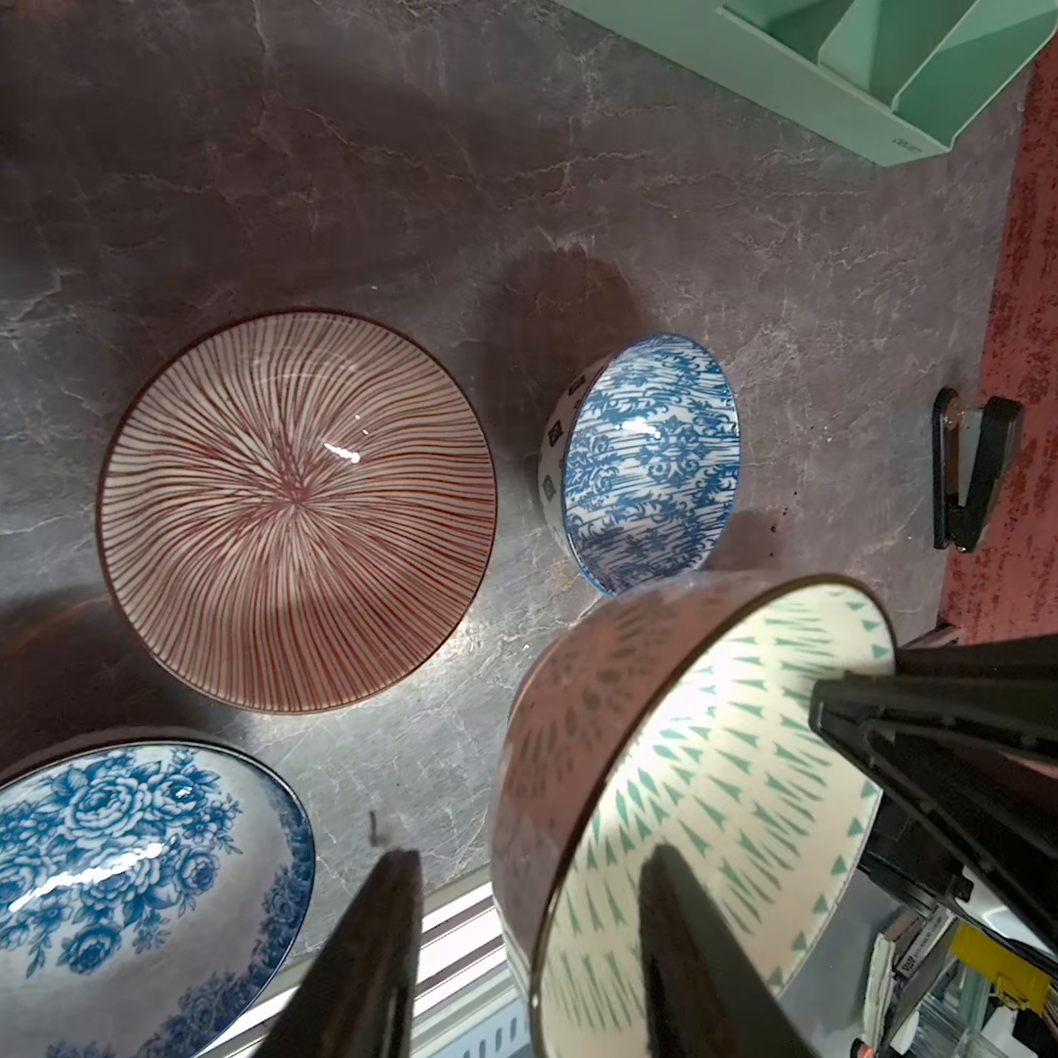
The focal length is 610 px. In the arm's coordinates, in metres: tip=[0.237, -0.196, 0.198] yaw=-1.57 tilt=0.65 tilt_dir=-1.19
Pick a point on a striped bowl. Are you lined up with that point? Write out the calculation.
Striped bowl: pixel (296, 507)
Where the gripper would land if it went straight down: (528, 876)
Error right in the picture ≈ 0.009 m (measured in the arm's xy plane; from this camera angle, the point appears left of the landing spot)
Error up in the picture ≈ 0.029 m
Picture right, in the arm's axes = (cos(yaw), sin(yaw)) = (cos(-1.57), sin(-1.57)) = (0.001, -1.000)
Picture up, in the arm's axes = (-sin(yaw), cos(yaw)) = (1.000, 0.001)
Move = error right × picture right + error up × picture up = 0.009 × (0.001, -1.000) + 0.029 × (1.000, 0.001) = (0.029, -0.009) m
Goal = tip + move = (0.237, -0.196) + (0.029, -0.009) = (0.266, -0.205) m
Distance to move = √(0.029² + (-0.009)²) = 0.030 m
Lined up (within 0.02 m)? 0.030 ≥ 0.02, so no
